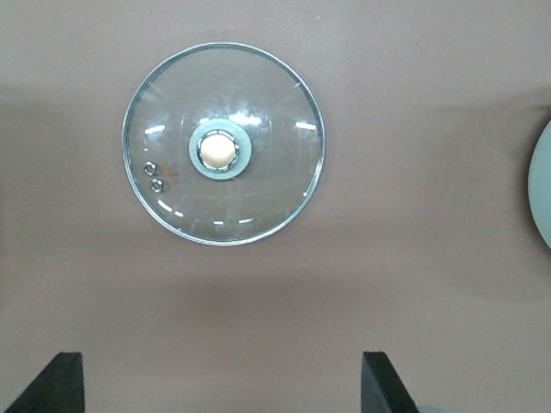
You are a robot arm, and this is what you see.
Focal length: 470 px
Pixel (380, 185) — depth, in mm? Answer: 572
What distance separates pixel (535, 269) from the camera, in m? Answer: 0.596
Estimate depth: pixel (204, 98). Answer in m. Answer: 0.547
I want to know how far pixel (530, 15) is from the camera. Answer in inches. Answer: 21.4
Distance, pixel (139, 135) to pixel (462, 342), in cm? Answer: 47.4
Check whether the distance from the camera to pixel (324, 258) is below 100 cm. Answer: Yep
